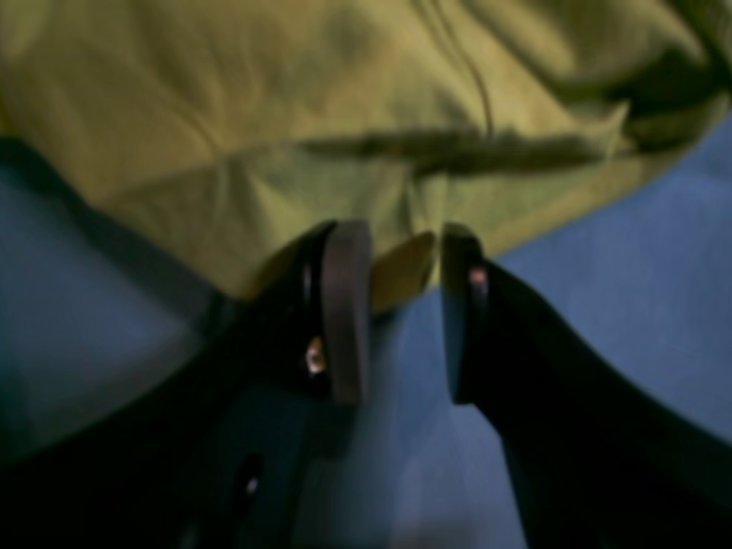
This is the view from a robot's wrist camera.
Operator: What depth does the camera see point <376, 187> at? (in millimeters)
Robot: Point <376, 187> sits about 115 mm away.
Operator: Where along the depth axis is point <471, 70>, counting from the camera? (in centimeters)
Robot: It's about 10.5 cm away.
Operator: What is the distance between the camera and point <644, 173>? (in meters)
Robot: Estimated at 0.109 m.
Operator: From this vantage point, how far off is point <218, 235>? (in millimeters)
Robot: Close to 116 mm.
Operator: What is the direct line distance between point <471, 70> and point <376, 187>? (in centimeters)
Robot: I get 3.9 cm.
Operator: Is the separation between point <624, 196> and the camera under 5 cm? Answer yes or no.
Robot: no
